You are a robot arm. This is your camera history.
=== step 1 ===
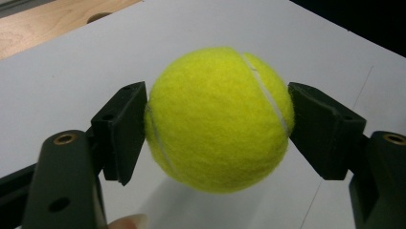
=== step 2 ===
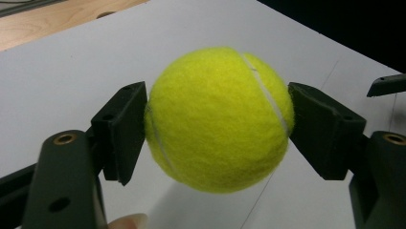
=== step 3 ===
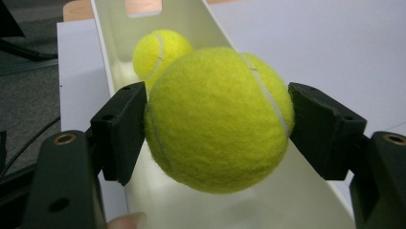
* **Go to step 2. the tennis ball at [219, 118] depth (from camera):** 8 centimetres
